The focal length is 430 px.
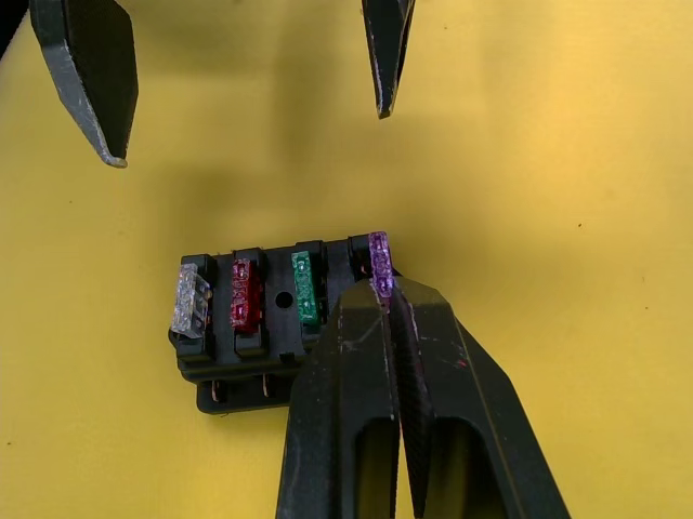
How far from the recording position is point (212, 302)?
122 millimetres

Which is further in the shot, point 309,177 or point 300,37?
point 300,37

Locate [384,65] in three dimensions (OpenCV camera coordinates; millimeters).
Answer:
(10, -48, 107)

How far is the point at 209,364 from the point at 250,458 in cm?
3.4

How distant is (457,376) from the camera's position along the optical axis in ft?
0.212

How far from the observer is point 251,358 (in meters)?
0.115

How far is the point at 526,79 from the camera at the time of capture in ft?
0.576

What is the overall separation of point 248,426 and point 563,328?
102 millimetres

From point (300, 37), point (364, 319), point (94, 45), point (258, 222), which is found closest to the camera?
point (364, 319)

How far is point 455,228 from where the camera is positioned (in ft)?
0.489

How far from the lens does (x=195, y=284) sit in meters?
0.116

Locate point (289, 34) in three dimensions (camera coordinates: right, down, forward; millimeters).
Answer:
(-26, -102, 196)

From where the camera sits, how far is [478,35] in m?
0.188

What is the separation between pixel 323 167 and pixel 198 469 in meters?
0.110

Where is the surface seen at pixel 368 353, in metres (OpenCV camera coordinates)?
(0.004, 0.015, 0.067)

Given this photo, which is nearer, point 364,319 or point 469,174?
point 364,319

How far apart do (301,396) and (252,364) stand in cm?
5.8

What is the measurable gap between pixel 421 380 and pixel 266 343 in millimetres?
61

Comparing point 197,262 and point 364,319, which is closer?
point 364,319

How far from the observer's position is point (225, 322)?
4.71 inches

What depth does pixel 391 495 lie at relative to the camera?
0.062m

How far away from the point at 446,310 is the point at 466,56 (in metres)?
0.147

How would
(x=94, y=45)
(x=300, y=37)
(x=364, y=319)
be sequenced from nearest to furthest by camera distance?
(x=364, y=319) < (x=94, y=45) < (x=300, y=37)
